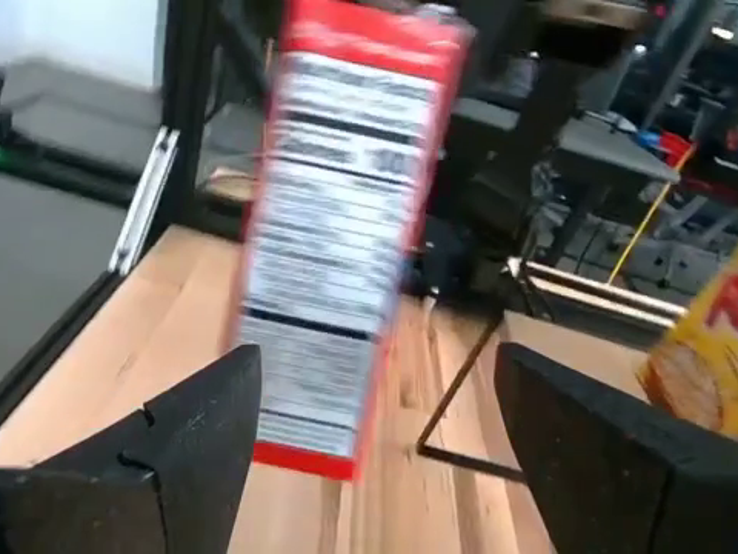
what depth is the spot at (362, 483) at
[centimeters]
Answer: ~36.2 cm.
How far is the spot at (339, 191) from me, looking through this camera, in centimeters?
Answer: ~12.3 cm.
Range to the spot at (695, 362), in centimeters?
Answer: ~27.5 cm.
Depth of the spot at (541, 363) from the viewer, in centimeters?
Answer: ~9.4 cm.
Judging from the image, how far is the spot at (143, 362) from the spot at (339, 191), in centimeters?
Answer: ~32.9 cm.
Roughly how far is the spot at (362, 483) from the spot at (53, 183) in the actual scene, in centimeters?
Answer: ~47.4 cm.
